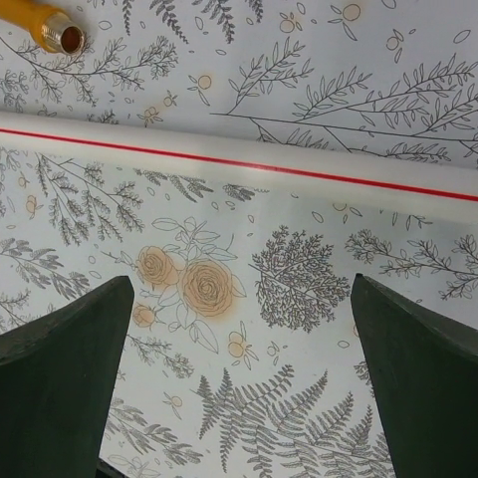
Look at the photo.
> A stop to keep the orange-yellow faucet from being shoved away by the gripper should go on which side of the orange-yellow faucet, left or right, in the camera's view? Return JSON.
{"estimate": "left"}
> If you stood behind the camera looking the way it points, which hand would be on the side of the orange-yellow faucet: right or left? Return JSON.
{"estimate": "left"}
